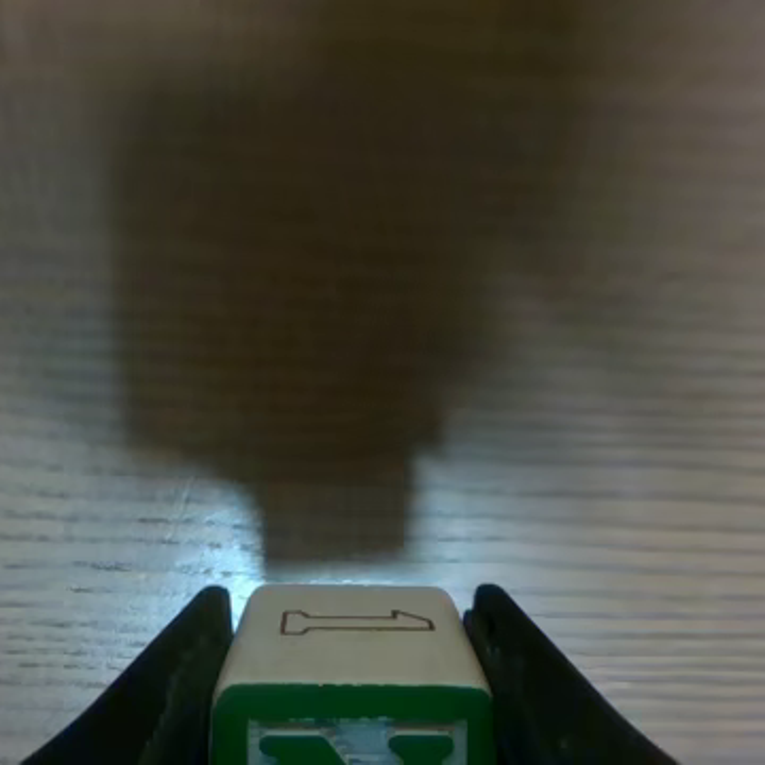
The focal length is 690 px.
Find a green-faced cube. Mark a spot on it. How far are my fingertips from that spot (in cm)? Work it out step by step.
Where the fingertips would meet: at (333, 627), depth ≈ 9.5 cm
Green-faced cube: at (351, 683), depth ≈ 7.2 cm
Ahead = object depth − fingertip depth = 7.2 − 9.5 = -2.3 cm
Right of the fingertips ≈ 0.2 cm
Down from the fingertips ≈ -0.2 cm
Straight-line distance = √(ahead² + right² + down²) = √((-2.3)² + 0.2² + (-0.2)²) = 2.3 cm
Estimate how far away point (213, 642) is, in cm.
8.2
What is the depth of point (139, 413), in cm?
11.3
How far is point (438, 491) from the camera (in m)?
0.12
